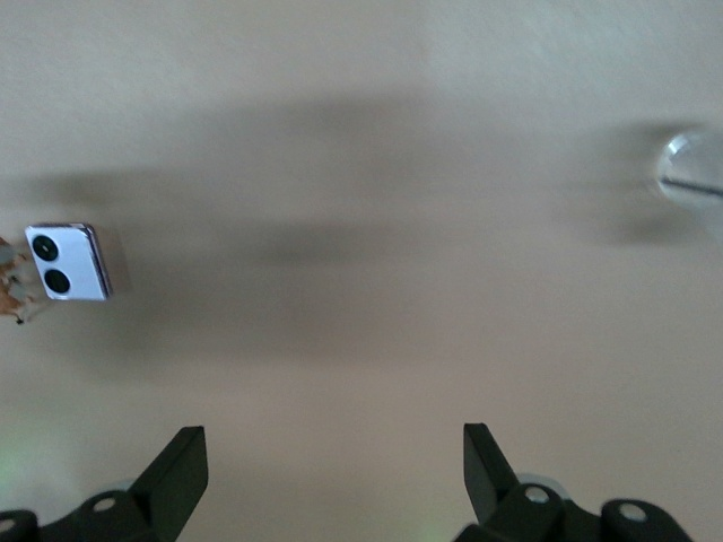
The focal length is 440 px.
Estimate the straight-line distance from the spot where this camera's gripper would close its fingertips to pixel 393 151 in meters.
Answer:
0.28

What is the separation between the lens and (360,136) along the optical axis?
1.250 feet

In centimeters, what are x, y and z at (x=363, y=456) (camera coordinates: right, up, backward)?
(-0.1, -22.5, -53.3)

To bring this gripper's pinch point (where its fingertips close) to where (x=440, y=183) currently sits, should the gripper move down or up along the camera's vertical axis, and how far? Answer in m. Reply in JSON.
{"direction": "up", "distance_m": 0.138}

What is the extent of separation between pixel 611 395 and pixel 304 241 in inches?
13.66

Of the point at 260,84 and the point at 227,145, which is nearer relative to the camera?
the point at 260,84

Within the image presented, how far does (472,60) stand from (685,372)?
35.2 centimetres

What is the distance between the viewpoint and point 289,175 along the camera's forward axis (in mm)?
406

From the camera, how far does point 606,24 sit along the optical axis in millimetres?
318

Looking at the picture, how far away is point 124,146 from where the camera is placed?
0.42 m

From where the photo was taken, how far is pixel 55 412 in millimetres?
603

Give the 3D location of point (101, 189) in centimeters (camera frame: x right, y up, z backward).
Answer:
(-27.1, 8.6, -44.7)

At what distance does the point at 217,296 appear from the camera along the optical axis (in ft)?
1.56

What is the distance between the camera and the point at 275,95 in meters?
0.38

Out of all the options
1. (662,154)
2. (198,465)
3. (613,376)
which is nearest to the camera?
(198,465)

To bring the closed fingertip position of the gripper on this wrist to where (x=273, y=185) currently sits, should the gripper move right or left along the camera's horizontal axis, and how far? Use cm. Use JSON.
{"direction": "left", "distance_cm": 7.5}

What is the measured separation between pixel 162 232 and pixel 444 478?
0.43m

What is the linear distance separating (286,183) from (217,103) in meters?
0.09

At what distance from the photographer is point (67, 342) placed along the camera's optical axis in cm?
54.4

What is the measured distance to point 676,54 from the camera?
1.043 feet

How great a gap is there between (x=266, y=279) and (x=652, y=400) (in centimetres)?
41.0

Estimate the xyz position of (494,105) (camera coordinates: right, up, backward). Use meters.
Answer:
(0.105, 0.136, -0.353)

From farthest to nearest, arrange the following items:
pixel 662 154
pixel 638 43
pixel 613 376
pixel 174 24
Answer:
1. pixel 613 376
2. pixel 174 24
3. pixel 662 154
4. pixel 638 43

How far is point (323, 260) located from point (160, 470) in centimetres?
32.4

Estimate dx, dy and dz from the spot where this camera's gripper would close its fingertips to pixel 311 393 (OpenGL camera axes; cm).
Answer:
(-5.1, -8.1, -34.4)

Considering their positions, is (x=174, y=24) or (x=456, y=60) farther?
(x=174, y=24)
